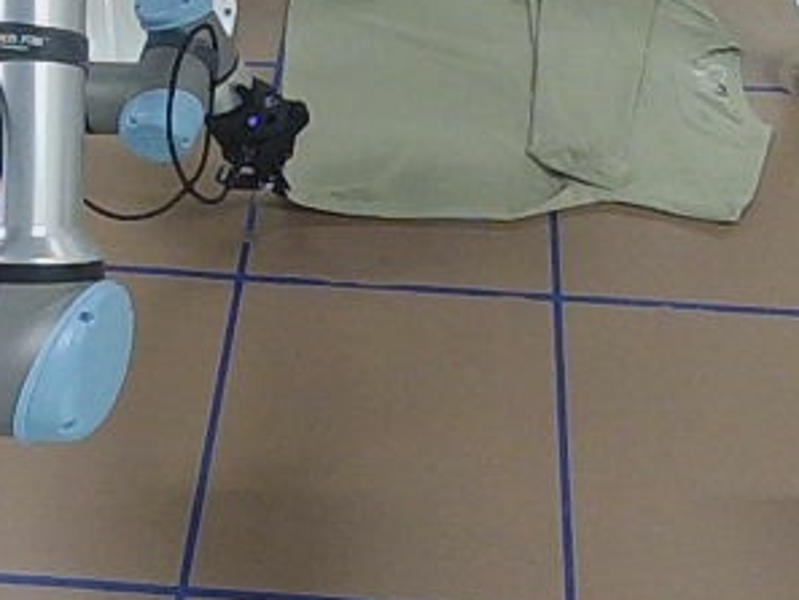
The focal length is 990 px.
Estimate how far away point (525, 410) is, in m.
1.148
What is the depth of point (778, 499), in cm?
108.4
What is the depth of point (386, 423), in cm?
113.6
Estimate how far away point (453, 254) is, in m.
1.276
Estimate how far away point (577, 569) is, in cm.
103.8
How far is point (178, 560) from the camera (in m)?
1.042
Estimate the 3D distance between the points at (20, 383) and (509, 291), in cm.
71.5
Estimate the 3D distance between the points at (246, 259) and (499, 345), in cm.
34.2
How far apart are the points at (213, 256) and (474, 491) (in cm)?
45.2
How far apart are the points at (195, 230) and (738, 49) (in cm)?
86.0
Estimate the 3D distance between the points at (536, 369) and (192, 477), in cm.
41.8
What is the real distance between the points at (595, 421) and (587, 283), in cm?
19.7
